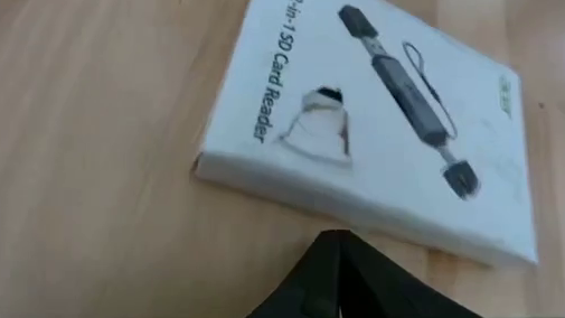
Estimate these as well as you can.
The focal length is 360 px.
Say the depth of the point at x=46, y=249. Give it in mm.
80
How far is the point at x=71, y=278 from where the picture was taken, in mm?
80
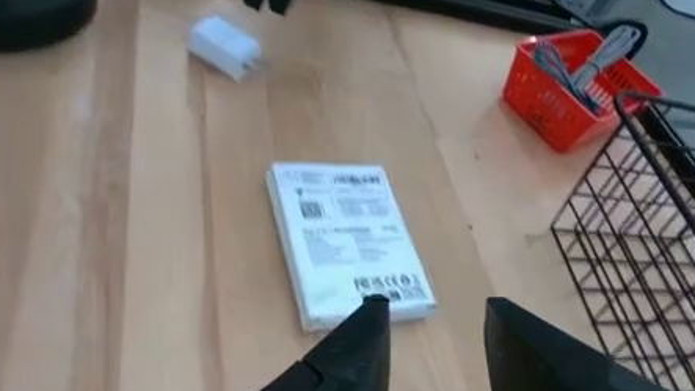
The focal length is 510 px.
Say the depth of the point at x=209, y=255. Give it in mm.
307
How far is the point at x=170, y=288 from where the picture was taken, in mm?
286
